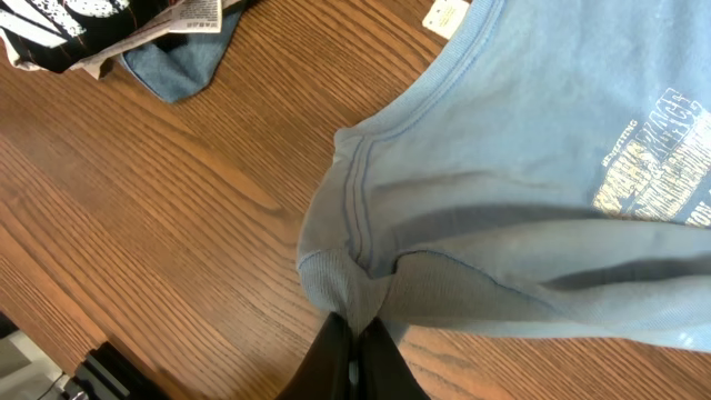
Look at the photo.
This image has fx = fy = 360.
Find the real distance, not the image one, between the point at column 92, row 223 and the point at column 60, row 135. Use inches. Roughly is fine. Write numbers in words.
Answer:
three inches
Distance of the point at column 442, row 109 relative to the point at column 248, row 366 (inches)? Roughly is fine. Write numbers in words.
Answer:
ten inches
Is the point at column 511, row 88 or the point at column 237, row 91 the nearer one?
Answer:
the point at column 511, row 88
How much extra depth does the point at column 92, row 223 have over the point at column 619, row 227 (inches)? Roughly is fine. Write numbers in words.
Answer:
three inches
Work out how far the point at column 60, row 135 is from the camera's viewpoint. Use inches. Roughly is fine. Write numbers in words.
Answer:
twelve inches
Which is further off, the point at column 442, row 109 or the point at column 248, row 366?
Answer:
the point at column 248, row 366
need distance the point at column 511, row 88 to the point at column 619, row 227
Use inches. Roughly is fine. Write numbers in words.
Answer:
four inches
